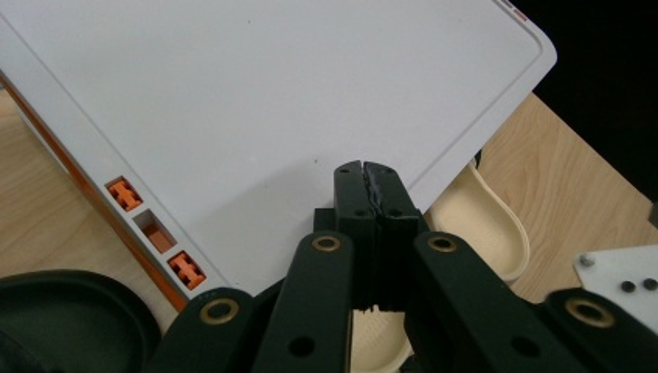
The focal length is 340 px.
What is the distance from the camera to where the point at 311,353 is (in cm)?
4.7

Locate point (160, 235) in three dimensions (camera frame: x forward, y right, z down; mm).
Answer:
(92, -46, 13)

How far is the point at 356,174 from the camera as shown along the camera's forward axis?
0.10 m

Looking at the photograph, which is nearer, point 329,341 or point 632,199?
point 329,341

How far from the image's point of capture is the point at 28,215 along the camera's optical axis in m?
0.23

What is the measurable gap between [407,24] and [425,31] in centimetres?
1.1

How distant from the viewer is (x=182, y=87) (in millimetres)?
113

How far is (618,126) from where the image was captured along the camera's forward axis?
1.557 feet

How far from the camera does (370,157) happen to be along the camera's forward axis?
0.412 feet

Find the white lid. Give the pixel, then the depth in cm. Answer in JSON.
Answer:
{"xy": [256, 117], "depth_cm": 11.7}

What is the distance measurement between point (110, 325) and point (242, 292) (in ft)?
0.63

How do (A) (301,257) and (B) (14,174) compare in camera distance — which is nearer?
(A) (301,257)

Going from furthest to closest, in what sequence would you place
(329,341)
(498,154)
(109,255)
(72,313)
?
(498,154) > (109,255) > (72,313) > (329,341)

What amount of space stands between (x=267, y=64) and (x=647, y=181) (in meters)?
0.59

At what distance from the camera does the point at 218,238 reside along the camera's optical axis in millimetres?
95

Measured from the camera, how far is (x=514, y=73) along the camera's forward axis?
178mm

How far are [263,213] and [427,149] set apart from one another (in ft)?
0.23

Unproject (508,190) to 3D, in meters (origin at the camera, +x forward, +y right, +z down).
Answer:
(0.385, 0.206, 0.004)
